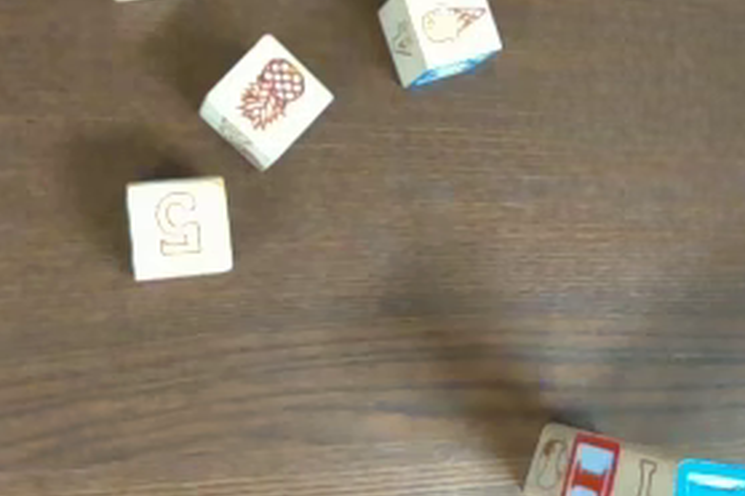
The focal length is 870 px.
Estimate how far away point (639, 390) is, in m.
0.350
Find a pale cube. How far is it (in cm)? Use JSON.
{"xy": [436, 17], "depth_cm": 30.4}
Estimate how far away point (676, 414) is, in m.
0.355
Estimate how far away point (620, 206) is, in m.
0.354
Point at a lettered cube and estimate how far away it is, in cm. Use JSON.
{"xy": [271, 100], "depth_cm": 28.5}
